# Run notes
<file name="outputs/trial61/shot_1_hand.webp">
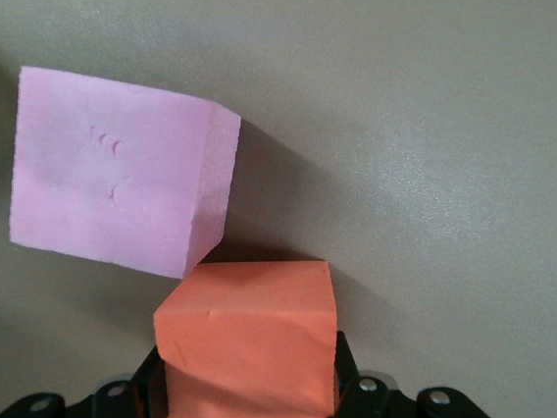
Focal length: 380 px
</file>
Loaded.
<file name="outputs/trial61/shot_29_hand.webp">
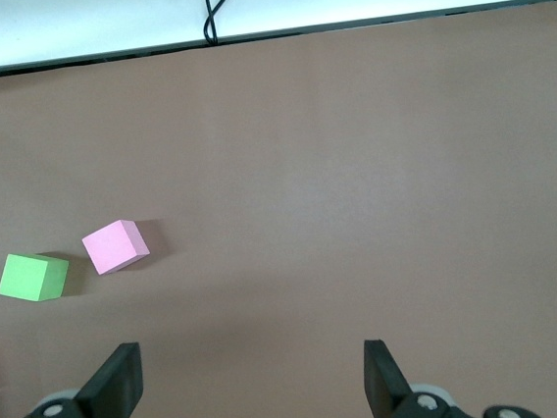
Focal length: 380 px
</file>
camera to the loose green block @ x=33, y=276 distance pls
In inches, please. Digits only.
21.5
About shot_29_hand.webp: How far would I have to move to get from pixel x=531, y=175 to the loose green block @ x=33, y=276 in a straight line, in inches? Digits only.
31.1
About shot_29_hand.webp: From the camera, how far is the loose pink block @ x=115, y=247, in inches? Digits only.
21.7
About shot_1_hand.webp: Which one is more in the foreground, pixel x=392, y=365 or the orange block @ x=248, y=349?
orange block @ x=248, y=349
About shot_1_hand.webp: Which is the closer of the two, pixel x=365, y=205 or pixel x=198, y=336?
pixel x=198, y=336
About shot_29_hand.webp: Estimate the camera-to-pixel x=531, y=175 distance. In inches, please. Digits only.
24.3
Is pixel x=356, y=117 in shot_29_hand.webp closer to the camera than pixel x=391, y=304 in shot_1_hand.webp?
No.
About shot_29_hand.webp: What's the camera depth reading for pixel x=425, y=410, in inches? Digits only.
4.0
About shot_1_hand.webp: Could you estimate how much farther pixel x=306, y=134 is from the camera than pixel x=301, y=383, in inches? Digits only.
1.8
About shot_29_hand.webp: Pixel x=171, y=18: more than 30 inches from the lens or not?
No.
